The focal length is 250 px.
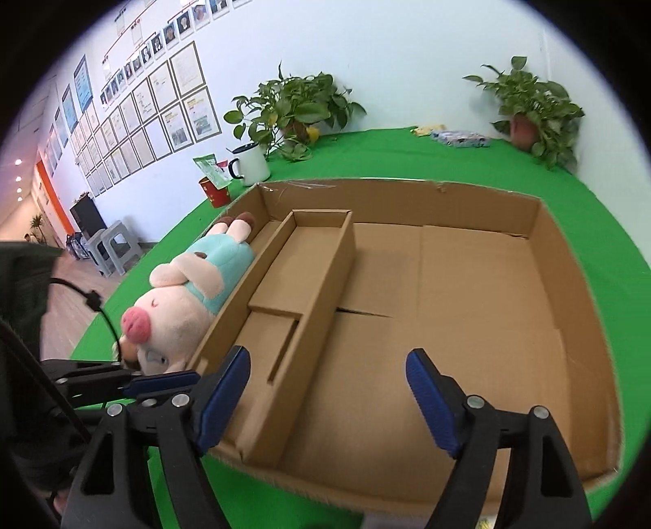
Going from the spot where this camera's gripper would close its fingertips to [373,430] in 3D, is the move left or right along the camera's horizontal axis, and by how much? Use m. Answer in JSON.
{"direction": "right", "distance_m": 0.034}

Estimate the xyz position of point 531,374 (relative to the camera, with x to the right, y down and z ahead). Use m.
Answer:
(0.183, 0.084, 0.157)

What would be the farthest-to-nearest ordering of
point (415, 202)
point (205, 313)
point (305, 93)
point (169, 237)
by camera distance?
point (305, 93)
point (169, 237)
point (415, 202)
point (205, 313)

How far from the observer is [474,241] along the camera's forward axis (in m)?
0.289

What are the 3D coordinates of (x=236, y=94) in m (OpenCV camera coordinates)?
(-0.460, -0.945, 0.941)

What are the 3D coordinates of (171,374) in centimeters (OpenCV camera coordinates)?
(-10.5, 6.3, 13.5)

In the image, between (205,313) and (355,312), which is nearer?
(205,313)

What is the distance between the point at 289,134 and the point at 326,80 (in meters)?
0.301

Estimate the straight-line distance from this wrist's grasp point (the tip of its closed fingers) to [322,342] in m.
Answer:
0.087

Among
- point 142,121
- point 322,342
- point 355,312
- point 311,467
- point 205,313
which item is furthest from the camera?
point 142,121

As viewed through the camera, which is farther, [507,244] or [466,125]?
[466,125]

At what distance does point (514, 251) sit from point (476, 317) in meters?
0.134

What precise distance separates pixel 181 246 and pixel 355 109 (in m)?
0.887

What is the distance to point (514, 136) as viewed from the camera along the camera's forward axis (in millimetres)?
608

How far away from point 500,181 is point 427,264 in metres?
0.374

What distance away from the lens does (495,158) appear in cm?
54.4

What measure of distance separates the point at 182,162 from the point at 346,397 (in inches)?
69.80

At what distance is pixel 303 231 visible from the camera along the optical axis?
29.2 cm

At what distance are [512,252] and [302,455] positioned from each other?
33.2 cm

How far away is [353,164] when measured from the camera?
608 mm

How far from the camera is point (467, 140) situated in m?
0.614

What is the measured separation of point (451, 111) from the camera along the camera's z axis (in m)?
0.744

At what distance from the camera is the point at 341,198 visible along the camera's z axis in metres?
0.350

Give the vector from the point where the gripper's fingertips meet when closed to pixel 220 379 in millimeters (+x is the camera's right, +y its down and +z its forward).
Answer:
(-42, 1, -45)

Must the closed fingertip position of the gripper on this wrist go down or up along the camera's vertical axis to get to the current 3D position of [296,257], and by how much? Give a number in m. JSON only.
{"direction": "up", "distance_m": 0.061}

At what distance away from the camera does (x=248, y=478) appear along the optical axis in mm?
150

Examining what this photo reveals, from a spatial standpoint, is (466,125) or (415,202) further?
(466,125)
